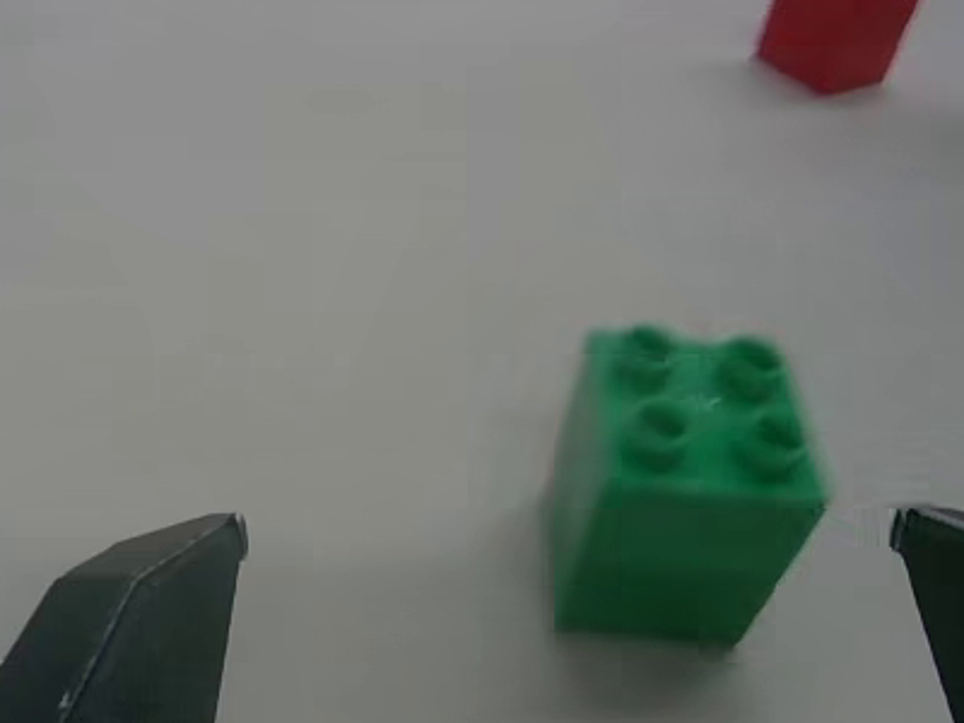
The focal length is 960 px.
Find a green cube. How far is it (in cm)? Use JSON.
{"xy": [685, 500], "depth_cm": 12.0}
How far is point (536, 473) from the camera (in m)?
0.157
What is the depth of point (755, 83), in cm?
27.9
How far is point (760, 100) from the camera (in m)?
0.271
